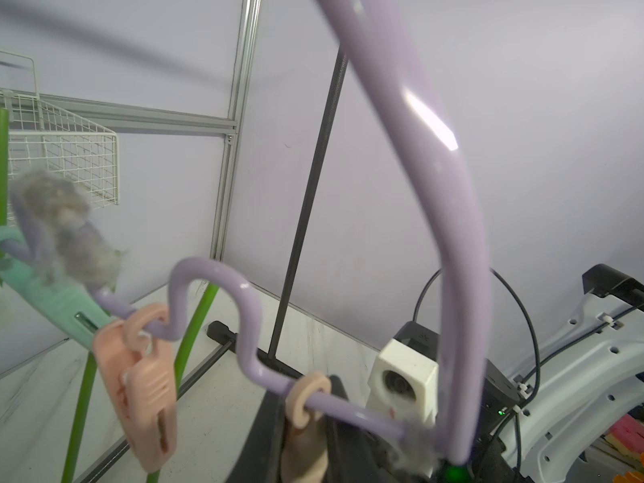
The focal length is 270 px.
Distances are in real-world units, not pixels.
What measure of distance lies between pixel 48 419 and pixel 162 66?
575 mm

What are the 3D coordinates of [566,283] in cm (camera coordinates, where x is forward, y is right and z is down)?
(59.8, 51.1, 8.2)

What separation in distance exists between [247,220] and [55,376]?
520 mm

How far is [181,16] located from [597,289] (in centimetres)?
74.7

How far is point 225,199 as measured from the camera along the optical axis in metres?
0.80

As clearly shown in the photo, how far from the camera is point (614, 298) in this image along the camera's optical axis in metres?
0.31

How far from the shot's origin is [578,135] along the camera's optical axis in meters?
0.53

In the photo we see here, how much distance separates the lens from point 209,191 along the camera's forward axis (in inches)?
29.54

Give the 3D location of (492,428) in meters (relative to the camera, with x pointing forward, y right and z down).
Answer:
(0.230, 0.138, 0.142)

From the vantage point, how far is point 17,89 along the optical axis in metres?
0.32

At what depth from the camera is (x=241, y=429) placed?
1.491ft

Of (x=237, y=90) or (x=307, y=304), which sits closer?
(x=237, y=90)

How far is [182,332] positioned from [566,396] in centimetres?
37.6

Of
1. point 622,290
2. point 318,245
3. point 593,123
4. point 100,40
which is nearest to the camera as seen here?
point 622,290

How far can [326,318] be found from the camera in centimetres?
81.9

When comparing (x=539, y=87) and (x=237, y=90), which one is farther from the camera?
(x=237, y=90)

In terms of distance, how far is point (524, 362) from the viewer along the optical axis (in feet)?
1.02
